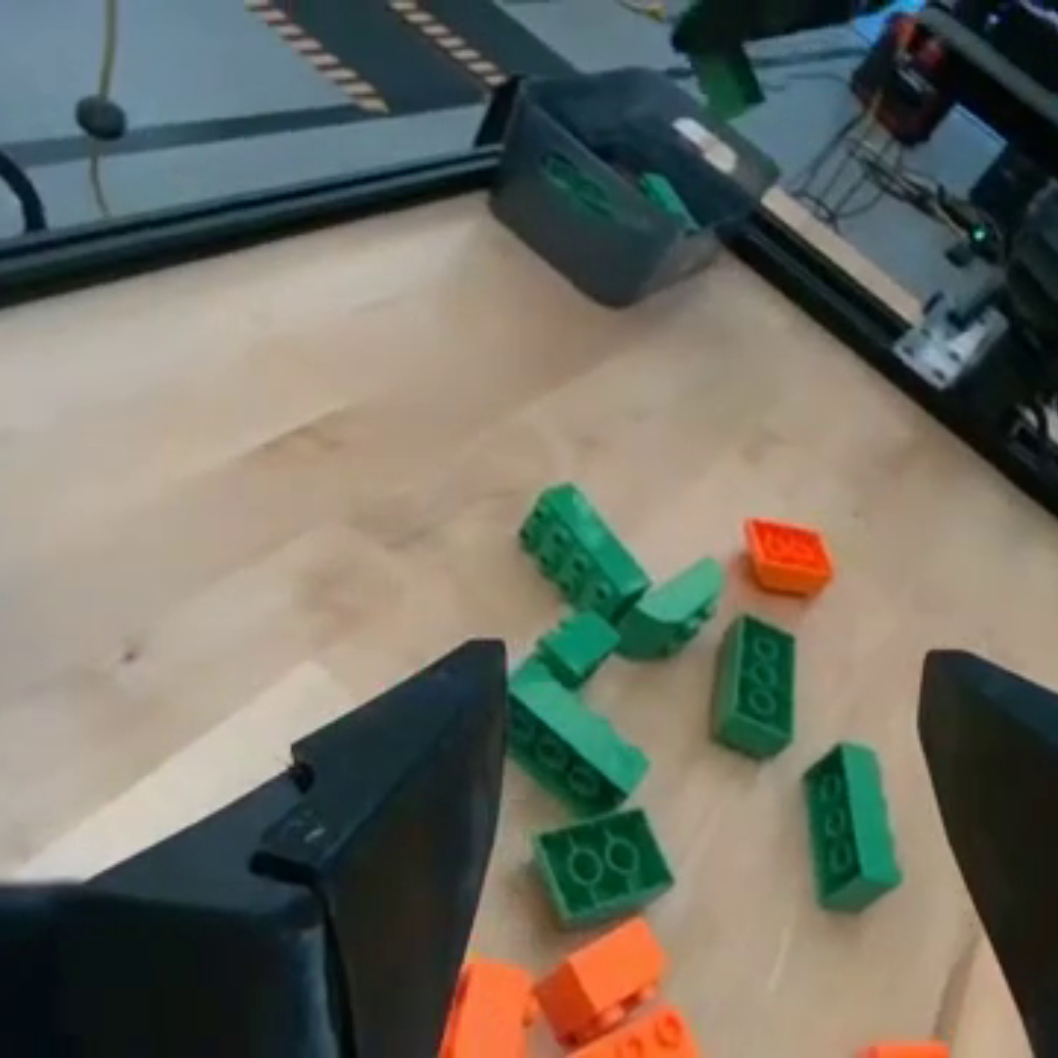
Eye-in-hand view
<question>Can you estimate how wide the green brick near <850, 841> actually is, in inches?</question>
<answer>1.4</answer>
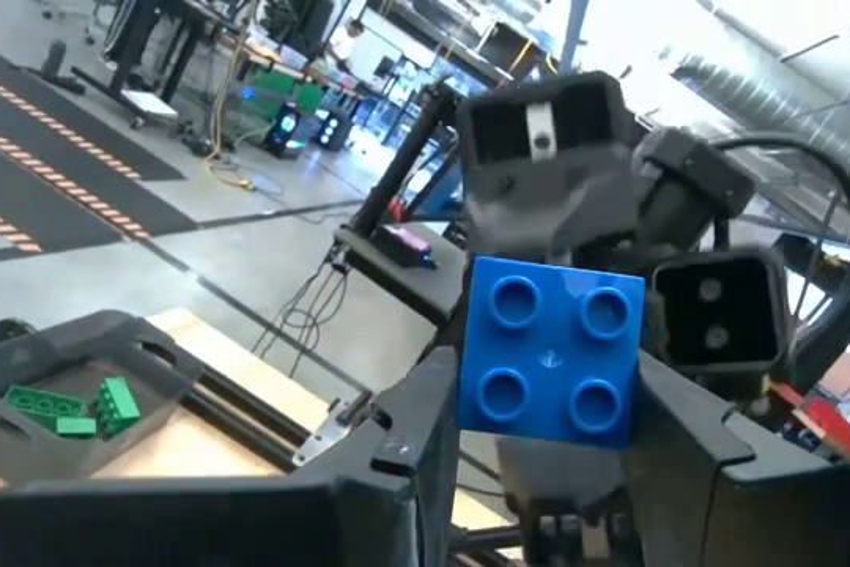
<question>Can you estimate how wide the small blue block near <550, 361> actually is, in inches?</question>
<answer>1.2</answer>
